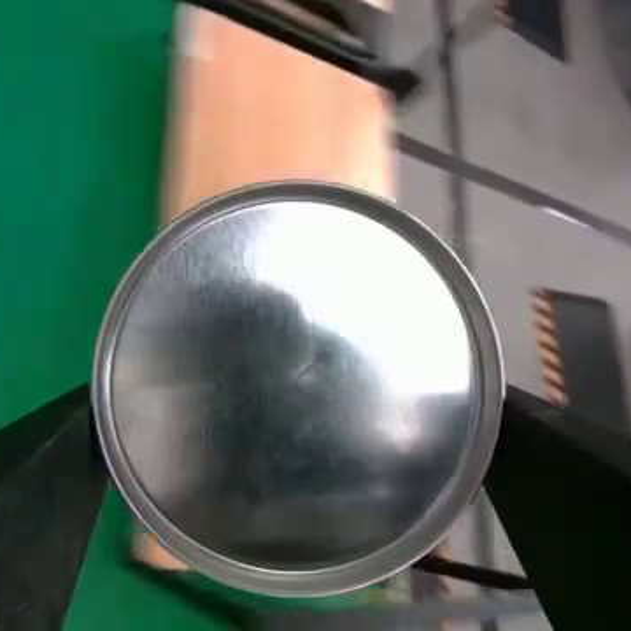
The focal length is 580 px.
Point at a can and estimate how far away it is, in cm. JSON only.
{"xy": [298, 386], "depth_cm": 9.4}
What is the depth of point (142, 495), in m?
0.09
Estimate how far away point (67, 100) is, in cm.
41.1
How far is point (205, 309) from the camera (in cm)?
9.5
